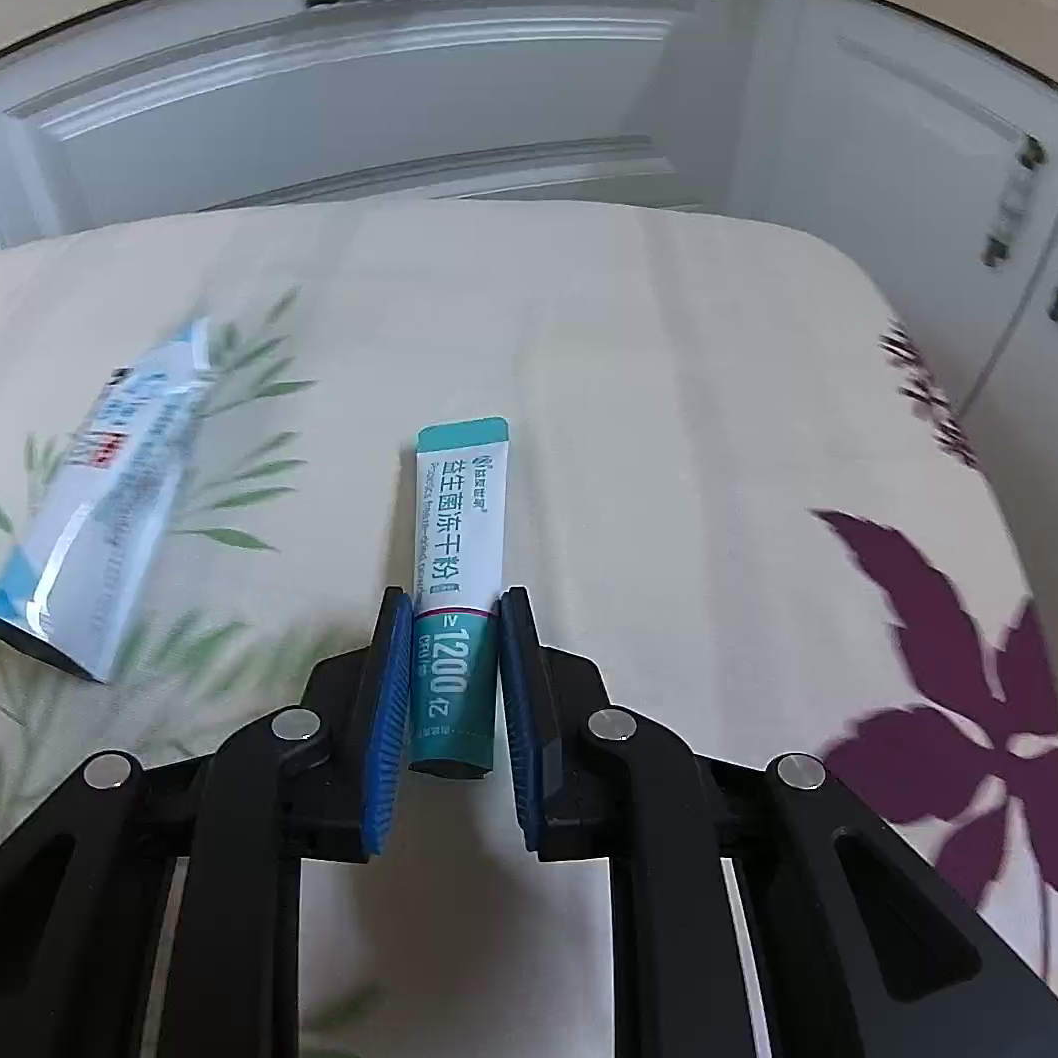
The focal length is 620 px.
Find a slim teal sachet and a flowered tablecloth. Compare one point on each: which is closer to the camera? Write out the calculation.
Slim teal sachet: at (456, 531), depth ≈ 13.3 cm
Flowered tablecloth: at (656, 411), depth ≈ 17.2 cm
Comparison: 13.3 < 17.2
Closer to the camera: slim teal sachet
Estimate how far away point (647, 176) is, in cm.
62.9
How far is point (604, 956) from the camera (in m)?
0.08
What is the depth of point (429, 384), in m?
0.18
